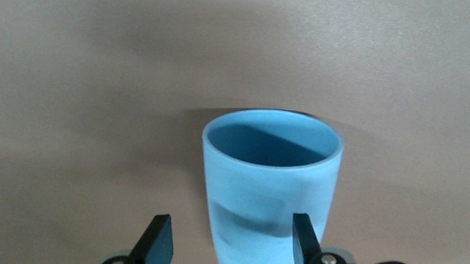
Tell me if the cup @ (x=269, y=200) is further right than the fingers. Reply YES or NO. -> YES
